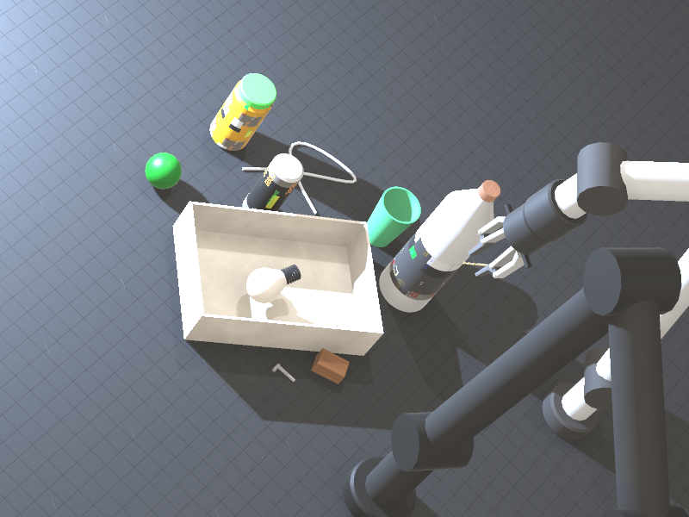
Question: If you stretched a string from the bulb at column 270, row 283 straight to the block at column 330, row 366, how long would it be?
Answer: 0.16 meters.

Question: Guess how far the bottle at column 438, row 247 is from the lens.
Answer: 3.29 meters.

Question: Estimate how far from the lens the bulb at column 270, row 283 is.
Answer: 3.27 meters.

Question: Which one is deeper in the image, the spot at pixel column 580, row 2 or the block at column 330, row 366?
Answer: The spot at pixel column 580, row 2.

